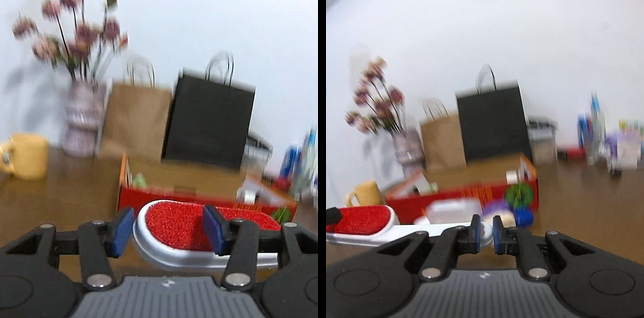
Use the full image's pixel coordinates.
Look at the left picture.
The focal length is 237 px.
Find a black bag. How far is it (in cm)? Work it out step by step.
Pixel: (209, 119)
Opposite edges: (171, 102), (251, 114)
Apparent size = √((251 − 171)² + (114 − 102)²) = 81 px
True size ≈ 26.2 cm
Distance from the camera = focal length × true size ÷ apparent size = 237 × 26.2 ÷ 81 = 76.7 cm
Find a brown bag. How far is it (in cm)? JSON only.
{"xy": [136, 119], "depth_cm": 75.3}
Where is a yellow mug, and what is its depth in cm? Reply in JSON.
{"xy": [26, 155], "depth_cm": 42.4}
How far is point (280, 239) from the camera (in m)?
0.093
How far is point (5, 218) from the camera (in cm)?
27.7
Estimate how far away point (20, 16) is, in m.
0.698
